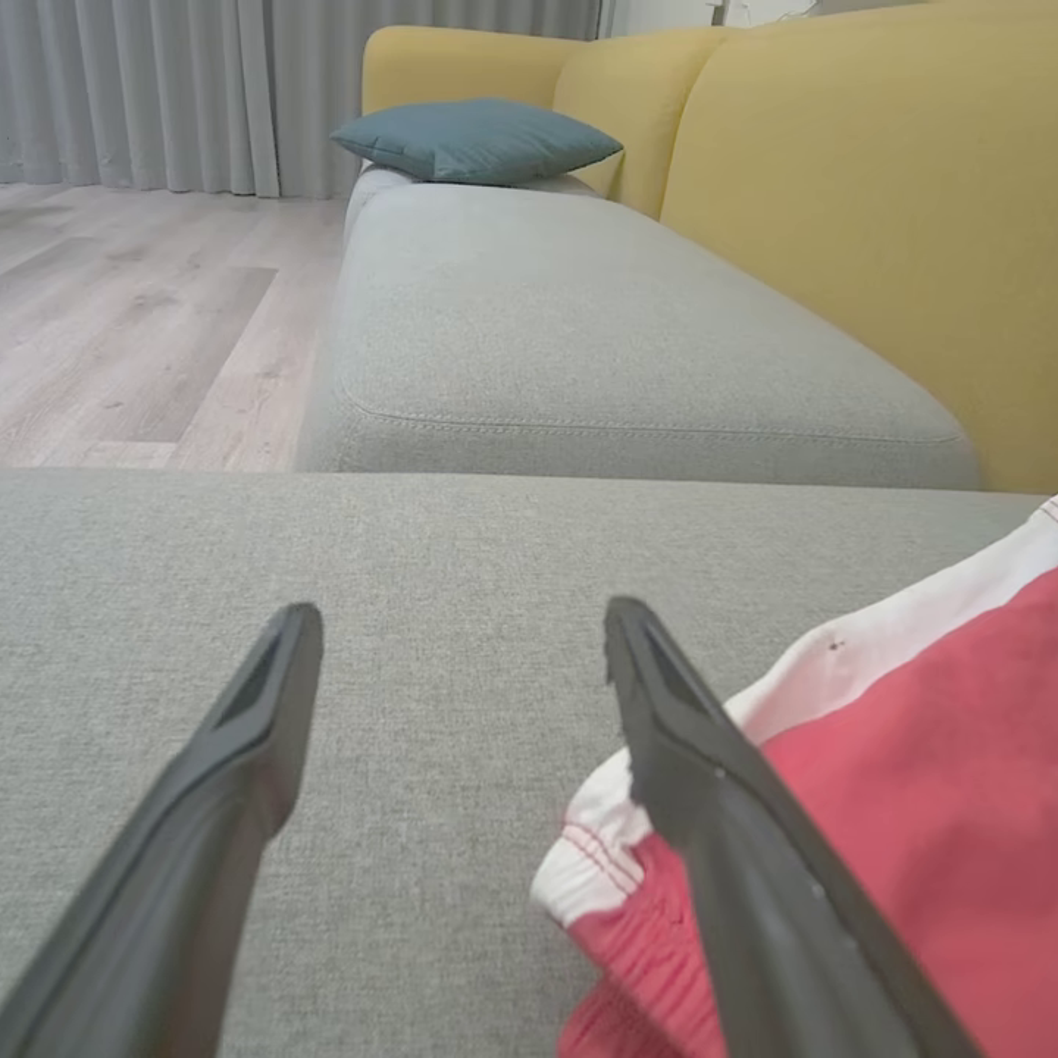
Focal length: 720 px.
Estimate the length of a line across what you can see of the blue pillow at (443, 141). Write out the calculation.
Real size ≈ 63.6 cm
Endpoints: (334, 141), (616, 141)
Size in pixels = 616 - 334 = 282 px
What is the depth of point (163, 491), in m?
0.345
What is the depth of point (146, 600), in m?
0.261
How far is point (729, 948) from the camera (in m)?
0.068
